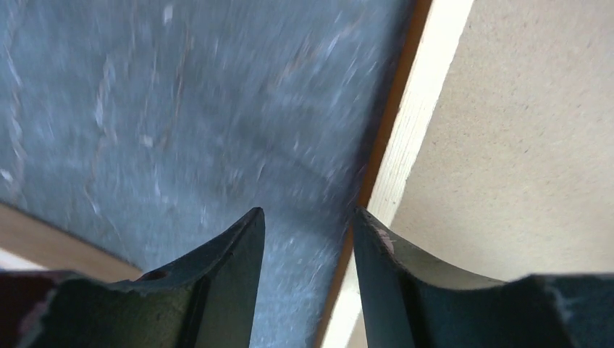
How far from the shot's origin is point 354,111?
0.485ft

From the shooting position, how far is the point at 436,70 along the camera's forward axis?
131 mm

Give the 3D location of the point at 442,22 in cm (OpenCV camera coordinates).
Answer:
(5.2, -6.1, 12.5)

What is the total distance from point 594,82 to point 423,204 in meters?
0.092

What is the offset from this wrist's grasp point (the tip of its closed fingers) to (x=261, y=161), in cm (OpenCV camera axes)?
(-2.4, -2.5, 0.9)

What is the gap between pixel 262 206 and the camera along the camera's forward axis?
17.0cm

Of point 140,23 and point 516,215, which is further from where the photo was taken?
point 516,215

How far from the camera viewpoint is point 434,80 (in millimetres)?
132

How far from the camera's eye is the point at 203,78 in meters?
0.141

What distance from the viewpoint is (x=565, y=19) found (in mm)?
130

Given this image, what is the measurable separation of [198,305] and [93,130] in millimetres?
132

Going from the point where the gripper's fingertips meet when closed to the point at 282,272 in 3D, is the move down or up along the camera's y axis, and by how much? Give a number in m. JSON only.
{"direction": "down", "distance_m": 0.041}

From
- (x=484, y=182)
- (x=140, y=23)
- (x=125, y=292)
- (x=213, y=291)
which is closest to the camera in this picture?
(x=125, y=292)

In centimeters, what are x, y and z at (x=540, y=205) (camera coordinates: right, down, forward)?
(12.1, 1.6, 16.5)

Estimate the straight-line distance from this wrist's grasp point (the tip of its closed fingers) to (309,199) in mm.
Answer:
20

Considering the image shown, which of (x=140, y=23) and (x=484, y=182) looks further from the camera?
(x=484, y=182)

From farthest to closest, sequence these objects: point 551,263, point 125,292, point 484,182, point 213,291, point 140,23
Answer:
point 551,263 → point 484,182 → point 140,23 → point 213,291 → point 125,292

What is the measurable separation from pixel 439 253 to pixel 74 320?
179 mm

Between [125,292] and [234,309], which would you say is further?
[234,309]

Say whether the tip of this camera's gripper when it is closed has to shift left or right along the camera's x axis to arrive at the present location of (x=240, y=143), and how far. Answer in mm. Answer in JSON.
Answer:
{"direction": "left", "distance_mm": 33}

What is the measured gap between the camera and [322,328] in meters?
0.204

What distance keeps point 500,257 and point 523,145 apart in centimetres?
6.9

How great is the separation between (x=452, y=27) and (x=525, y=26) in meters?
0.033

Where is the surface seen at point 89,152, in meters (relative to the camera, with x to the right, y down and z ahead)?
(-0.112, -0.011, 0.155)

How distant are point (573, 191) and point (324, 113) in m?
0.136

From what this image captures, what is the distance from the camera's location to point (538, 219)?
16.8cm

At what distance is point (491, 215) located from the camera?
0.168m
